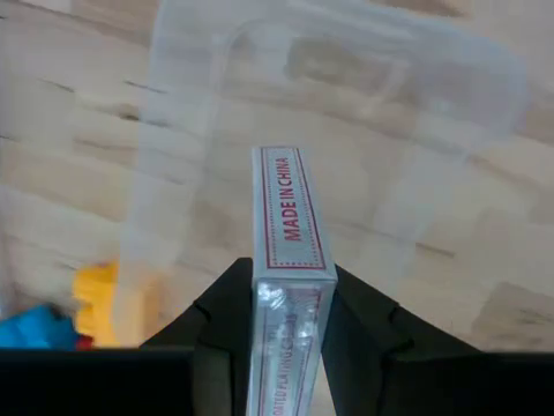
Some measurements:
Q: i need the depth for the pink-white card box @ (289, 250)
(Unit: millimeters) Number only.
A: 88
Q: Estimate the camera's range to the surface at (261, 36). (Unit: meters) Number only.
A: 0.220
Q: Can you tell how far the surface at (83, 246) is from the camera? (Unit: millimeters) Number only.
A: 287
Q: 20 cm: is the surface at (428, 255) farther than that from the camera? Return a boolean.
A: true
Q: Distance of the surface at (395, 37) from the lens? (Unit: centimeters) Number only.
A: 21.3
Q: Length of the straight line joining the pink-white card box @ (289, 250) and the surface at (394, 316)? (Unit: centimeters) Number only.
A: 2.7
